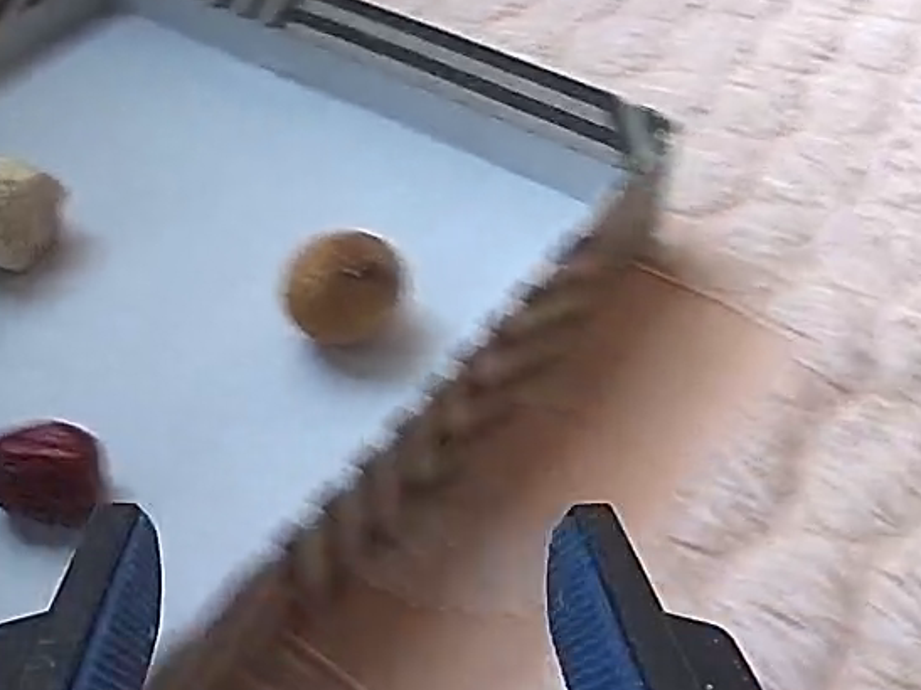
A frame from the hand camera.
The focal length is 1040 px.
The width of the brownish fruit at column 342, row 286 is 3 cm.
The actual distance between the brownish fruit at column 342, row 286 and the wrinkled red date at column 42, row 470 is close to 7 cm.
